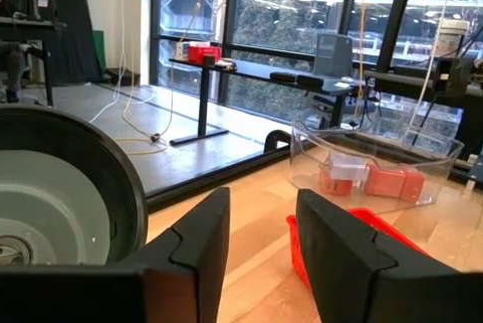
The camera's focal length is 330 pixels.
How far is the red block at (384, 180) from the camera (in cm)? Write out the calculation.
Actual span ~ 5.7 cm
Endpoints: (367, 178), (403, 184)
Span in pixels = sqrt((403 - 367)**2 + (184 - 178)**2) = 36 px
Depth = focal length * actual span / span in pixels = 330 * 5.7 / 36 = 52.2 cm
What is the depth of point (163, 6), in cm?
512.7
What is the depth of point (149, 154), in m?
2.896
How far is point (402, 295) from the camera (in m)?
0.050
